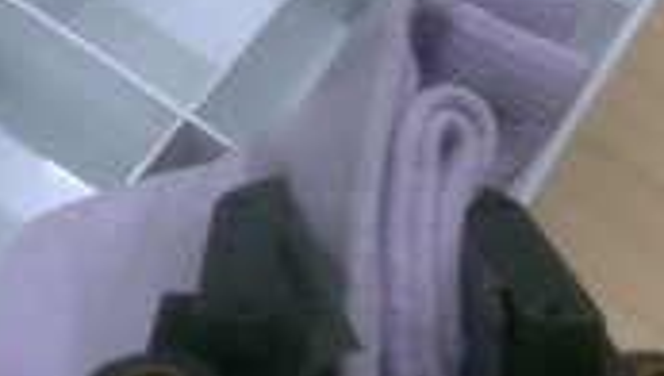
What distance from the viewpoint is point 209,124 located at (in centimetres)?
17.4

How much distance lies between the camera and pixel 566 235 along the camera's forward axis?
22.9 centimetres

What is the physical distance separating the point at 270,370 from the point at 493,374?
0.067 feet

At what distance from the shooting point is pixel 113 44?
22.8cm

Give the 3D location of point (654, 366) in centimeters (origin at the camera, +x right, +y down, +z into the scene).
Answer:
(2.6, 1.5, 7.0)

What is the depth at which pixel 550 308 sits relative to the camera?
0.241 feet

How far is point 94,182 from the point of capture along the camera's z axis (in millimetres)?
213

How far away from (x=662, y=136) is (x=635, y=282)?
0.045 meters

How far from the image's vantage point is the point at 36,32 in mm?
174

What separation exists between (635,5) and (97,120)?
12.0 centimetres

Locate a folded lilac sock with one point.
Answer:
[374, 251]

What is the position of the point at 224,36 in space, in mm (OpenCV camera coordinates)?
(-31, -43, 234)

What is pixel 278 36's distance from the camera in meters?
0.186

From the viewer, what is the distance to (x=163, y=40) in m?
0.230
